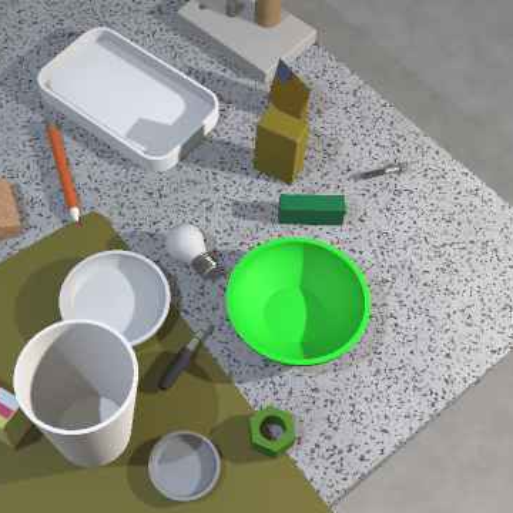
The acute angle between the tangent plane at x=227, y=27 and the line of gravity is 90 degrees.
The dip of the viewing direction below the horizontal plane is 59 degrees.
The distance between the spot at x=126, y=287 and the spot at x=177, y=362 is 0.08 meters.
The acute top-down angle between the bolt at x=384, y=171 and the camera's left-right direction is 17 degrees.
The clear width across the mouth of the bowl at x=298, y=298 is 0.10 meters.
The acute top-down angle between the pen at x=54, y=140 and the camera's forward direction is 23 degrees.
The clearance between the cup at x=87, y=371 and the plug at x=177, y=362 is 0.03 meters.
